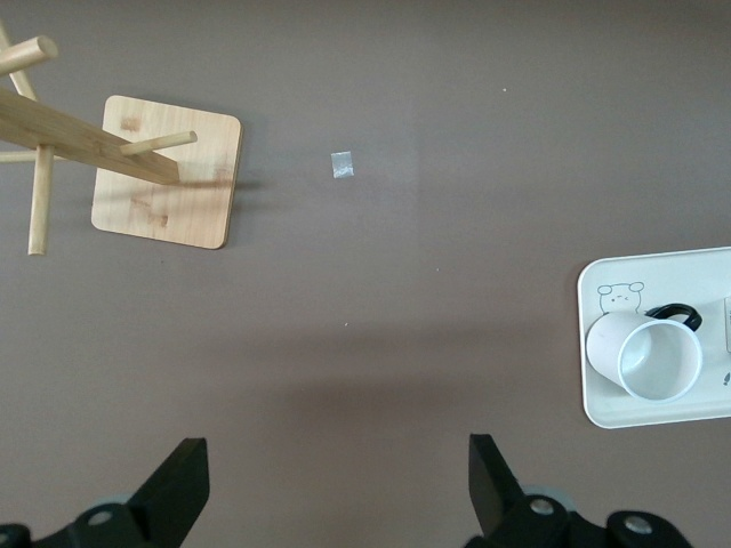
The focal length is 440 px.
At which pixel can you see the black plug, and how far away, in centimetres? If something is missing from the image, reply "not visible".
not visible
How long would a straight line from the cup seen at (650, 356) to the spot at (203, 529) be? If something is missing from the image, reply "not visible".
61.1 centimeters
